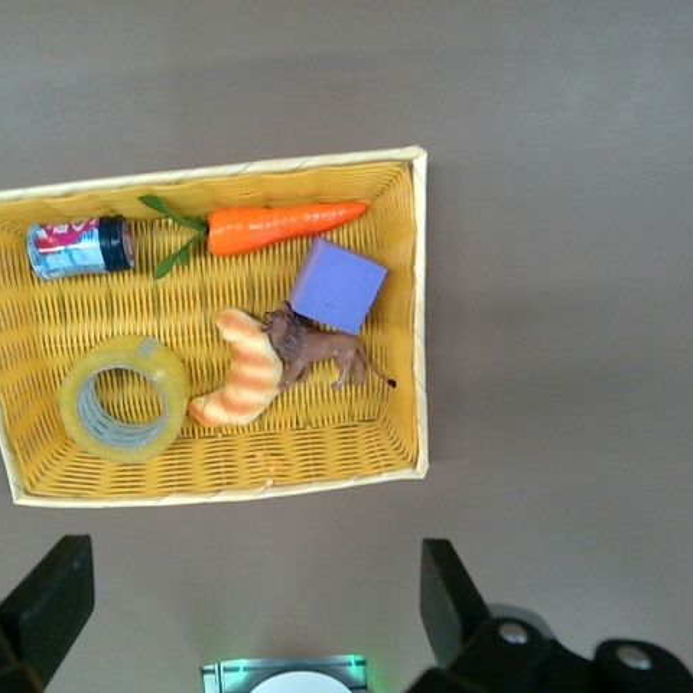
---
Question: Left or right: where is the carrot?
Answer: left

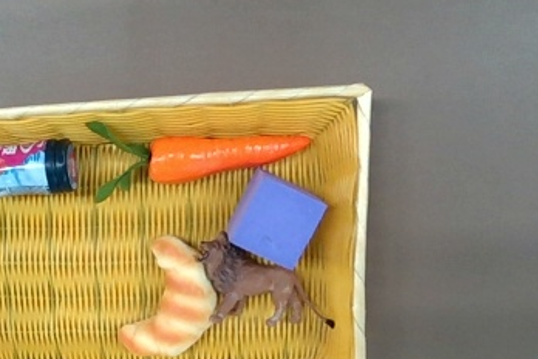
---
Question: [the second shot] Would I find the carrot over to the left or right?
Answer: left

